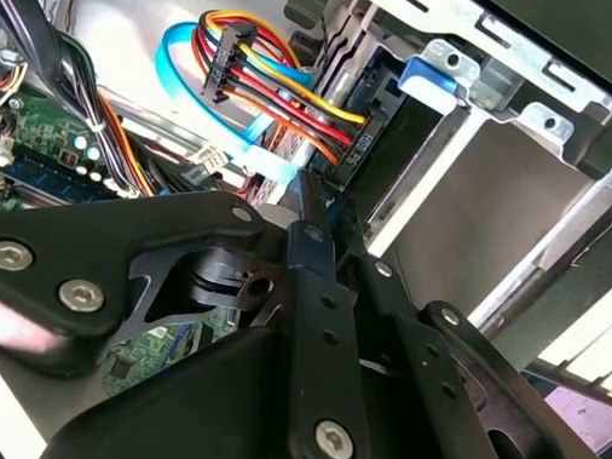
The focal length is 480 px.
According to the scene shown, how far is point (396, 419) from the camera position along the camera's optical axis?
3.27 inches

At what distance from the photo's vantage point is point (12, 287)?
64 millimetres

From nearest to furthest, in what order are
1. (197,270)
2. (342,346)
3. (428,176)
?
(342,346)
(197,270)
(428,176)

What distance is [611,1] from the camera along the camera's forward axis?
0.115m

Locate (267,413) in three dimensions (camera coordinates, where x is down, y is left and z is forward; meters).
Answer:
(0.028, 0.006, 0.072)

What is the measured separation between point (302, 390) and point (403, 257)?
0.227 m

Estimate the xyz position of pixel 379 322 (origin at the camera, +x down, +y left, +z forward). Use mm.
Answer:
(20, -16, 105)

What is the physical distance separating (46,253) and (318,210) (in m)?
0.078

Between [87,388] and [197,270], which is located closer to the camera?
[87,388]

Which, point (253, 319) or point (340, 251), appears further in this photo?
point (340, 251)

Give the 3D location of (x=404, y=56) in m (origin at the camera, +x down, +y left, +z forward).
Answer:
(-0.048, -0.027, 0.136)

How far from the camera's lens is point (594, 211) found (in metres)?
0.147

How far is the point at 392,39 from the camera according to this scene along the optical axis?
14.4 cm

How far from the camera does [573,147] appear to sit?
0.468 feet

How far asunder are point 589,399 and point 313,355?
43.2 cm

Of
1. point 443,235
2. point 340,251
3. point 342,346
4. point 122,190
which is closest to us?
point 342,346

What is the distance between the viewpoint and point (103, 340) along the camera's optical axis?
2.63 inches

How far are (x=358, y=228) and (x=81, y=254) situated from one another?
83 millimetres

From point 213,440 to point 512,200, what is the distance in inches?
7.01

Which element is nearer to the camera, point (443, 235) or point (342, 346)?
point (342, 346)

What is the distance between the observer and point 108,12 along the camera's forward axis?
0.891 feet

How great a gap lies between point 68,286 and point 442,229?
21.9 centimetres

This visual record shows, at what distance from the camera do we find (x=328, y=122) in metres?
0.145
